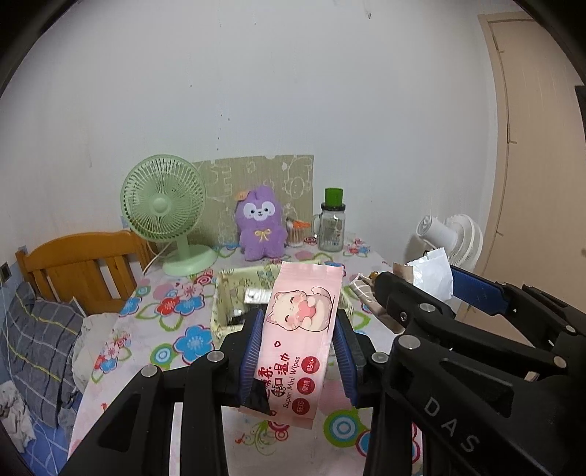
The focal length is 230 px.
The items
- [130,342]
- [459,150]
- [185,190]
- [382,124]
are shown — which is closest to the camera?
[130,342]

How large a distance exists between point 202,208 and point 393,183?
0.678m

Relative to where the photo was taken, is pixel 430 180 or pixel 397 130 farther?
pixel 430 180

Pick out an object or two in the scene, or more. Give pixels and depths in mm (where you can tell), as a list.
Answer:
- patterned storage box (223, 293)
- green-lidded jar (331, 223): 641 mm
- cotton-swab jar (296, 234): 692 mm
- purple plush toy (260, 223): 618 mm
- white pack (433, 275): 118 mm
- green fan (164, 216): 444 mm

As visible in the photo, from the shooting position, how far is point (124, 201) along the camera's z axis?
0.403 m

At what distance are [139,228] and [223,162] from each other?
0.324m

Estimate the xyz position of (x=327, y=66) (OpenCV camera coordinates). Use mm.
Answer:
(106, -618, 539)

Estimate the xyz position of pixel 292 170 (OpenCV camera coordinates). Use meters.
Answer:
(-0.008, -0.272, 0.687)

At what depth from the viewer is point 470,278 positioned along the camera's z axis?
11.2 cm

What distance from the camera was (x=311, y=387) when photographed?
0.306 feet

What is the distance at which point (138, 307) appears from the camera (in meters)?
0.427

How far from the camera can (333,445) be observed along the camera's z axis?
200 millimetres

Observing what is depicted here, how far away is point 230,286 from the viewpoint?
0.399m

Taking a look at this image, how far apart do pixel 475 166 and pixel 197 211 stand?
125.0 cm

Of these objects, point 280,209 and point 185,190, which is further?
point 280,209

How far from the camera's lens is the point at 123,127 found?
47.9 cm

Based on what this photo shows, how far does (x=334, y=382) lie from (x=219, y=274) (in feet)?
0.855

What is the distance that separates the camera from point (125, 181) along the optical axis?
1.248ft
